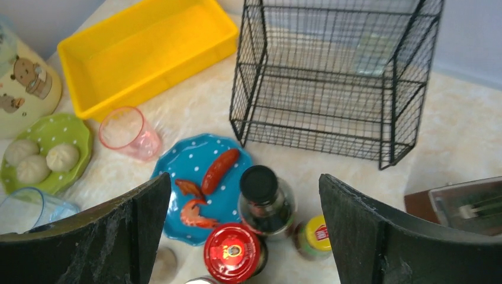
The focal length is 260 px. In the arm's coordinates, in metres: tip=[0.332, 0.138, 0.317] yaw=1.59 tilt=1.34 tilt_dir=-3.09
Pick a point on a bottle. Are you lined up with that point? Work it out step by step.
Bottle: at (267, 205)
Spot straight below the gripper: (255, 204)
Error right in the picture ~ 0.008 m
Error up in the picture ~ 0.002 m
Picture right, in the arm's axes = (cos(yaw), sin(yaw)) = (cos(1.59), sin(1.59)) = (-0.019, 1.000)
Picture up, in the arm's axes = (-sin(yaw), cos(yaw)) = (-1.000, -0.019)
Move = error right * picture right + error up * picture up = 0.008 * (-0.019, 1.000) + 0.002 * (-1.000, -0.019) = (-0.002, 0.008) m
Goal = tip + move = (0.332, 0.138) + (-0.002, 0.008) = (0.330, 0.146) m
Length of the move = sqrt((-0.002)**2 + 0.008**2) = 0.008 m
Lined up (within 0.02 m)? 0.008 < 0.02, so yes
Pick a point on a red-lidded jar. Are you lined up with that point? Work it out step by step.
Red-lidded jar: at (235, 252)
Spot straight below the gripper: (255, 204)
Error right in the picture ~ -0.035 m
Error up in the picture ~ -0.028 m
Picture right, in the arm's axes = (cos(yaw), sin(yaw)) = (cos(1.59), sin(1.59)) = (-0.019, 1.000)
Picture up, in the arm's axes = (-sin(yaw), cos(yaw)) = (-1.000, -0.019)
Move = error right * picture right + error up * picture up = -0.035 * (-0.019, 1.000) + (-0.028) * (-1.000, -0.019) = (0.029, -0.034) m
Goal = tip + move = (0.332, 0.138) + (0.029, -0.034) = (0.361, 0.104) m
Length of the move = sqrt(0.029**2 + (-0.034)**2) = 0.045 m
Lined up (within 0.02 m)? 0.045 >= 0.02, so no
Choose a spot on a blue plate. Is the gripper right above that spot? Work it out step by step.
Blue plate: at (189, 158)
Spot straight below the gripper: (255, 204)
Error right in the picture ~ -0.149 m
Error up in the picture ~ 0.147 m
Picture right, in the arm's axes = (cos(yaw), sin(yaw)) = (cos(1.59), sin(1.59)) = (-0.019, 1.000)
Picture up, in the arm's axes = (-sin(yaw), cos(yaw)) = (-1.000, -0.019)
Move = error right * picture right + error up * picture up = -0.149 * (-0.019, 1.000) + 0.147 * (-1.000, -0.019) = (-0.144, -0.152) m
Goal = tip + move = (0.332, 0.138) + (-0.144, -0.152) = (0.188, -0.014) m
Length of the move = sqrt((-0.144)**2 + (-0.152)**2) = 0.209 m
Lined up (within 0.02 m)? 0.209 >= 0.02, so no
